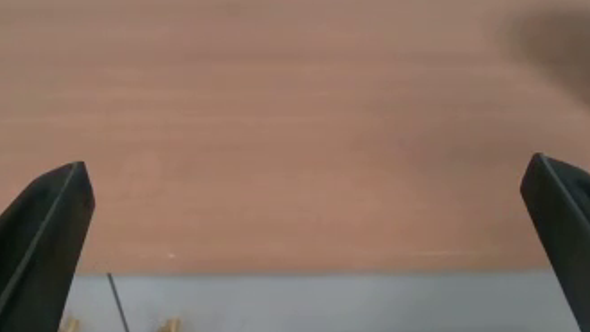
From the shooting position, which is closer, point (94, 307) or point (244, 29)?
point (94, 307)

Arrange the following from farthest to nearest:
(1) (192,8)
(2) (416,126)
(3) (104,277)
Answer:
(1) (192,8), (2) (416,126), (3) (104,277)

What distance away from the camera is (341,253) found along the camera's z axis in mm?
388

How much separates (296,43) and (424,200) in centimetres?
24.8

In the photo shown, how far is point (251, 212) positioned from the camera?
414 millimetres

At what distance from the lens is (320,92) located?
0.53 m

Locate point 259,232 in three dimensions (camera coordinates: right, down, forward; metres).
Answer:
(-0.025, 0.046, 0.399)

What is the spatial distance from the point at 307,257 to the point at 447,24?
14.68 inches

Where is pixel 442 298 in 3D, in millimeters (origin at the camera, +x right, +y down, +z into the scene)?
(105, 95, 414)

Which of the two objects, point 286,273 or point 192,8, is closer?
point 286,273

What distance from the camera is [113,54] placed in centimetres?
57.9

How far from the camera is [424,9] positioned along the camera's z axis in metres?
0.67

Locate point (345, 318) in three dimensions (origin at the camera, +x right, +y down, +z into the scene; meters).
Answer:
(0.037, 0.114, 0.430)

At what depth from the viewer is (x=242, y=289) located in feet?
1.29

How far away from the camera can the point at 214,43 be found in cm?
60.0

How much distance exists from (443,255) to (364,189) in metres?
0.08

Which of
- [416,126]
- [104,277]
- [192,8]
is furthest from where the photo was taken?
[192,8]

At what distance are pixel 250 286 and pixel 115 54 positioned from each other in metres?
0.31

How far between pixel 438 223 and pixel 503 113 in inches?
6.21

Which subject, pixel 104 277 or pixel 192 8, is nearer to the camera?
pixel 104 277

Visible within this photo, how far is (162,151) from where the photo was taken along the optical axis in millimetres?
462

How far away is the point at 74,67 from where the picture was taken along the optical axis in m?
0.56

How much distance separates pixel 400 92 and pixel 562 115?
14.0 centimetres
